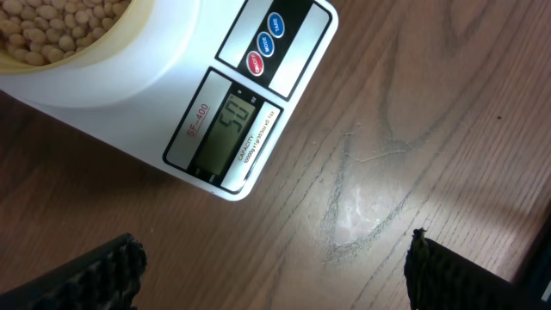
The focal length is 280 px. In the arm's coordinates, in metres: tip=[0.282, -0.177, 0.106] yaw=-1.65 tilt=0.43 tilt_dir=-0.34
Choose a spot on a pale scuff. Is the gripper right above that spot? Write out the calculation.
Pale scuff: at (357, 211)
Going straight down, the gripper lands at: (258, 193)
Gap right in the image ≈ 0.078 m
Gap up in the image ≈ -0.016 m
Image right, in the arm's axes = (cos(yaw), sin(yaw)) = (cos(-1.65), sin(-1.65)) = (-0.079, -0.997)
Image up, in the arm's axes = (-sin(yaw), cos(yaw)) = (0.997, -0.079)
Move = gap right · image right + gap up · image up = 0.078 · (-0.079, -0.997) + (-0.016) · (0.997, -0.079) = (-0.022, -0.077) m
Goal = tip + move = (0.282, -0.177) + (-0.022, -0.077) = (0.260, -0.254) m
Distance to move = √((-0.022)² + (-0.077)²) = 0.080 m
Lined up (within 0.02 m)? 0.080 ≥ 0.02, so no
